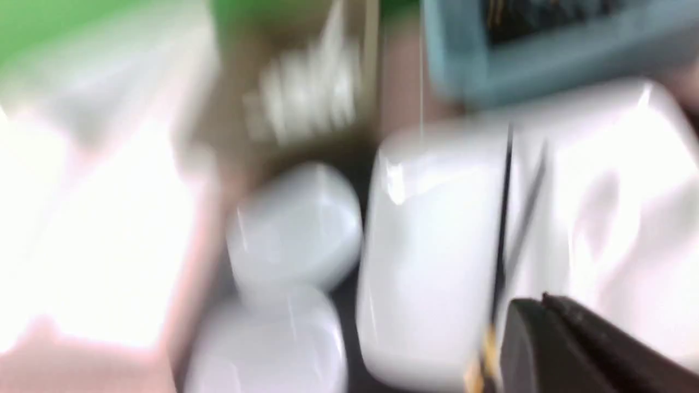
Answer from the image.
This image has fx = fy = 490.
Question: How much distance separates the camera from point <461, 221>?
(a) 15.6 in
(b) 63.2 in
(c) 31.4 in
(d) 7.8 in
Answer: a

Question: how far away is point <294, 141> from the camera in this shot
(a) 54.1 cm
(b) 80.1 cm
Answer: a

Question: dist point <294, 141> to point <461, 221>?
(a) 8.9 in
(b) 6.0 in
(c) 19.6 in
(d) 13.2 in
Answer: a

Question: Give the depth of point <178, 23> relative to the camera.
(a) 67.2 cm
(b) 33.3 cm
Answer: a

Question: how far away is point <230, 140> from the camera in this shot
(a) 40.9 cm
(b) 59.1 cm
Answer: b

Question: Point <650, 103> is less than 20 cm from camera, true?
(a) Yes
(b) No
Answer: b

